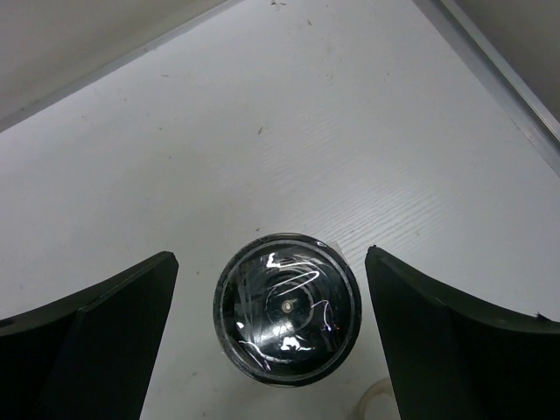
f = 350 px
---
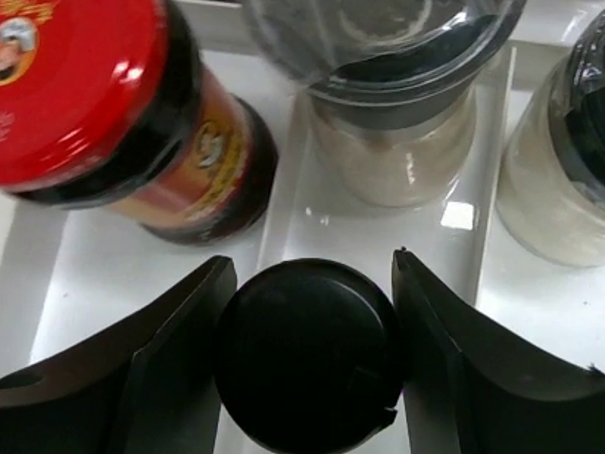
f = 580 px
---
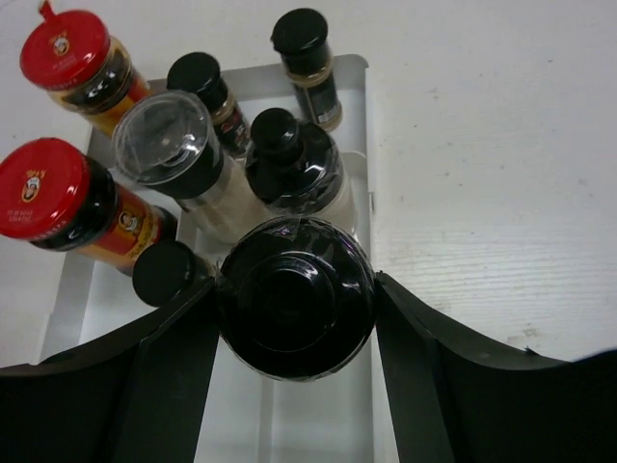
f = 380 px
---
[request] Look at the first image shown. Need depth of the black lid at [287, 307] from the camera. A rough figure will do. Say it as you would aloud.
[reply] fourteen centimetres
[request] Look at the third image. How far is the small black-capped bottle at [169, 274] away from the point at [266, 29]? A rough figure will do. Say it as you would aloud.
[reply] thirty-two centimetres
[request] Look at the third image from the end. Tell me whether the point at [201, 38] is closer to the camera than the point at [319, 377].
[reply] no
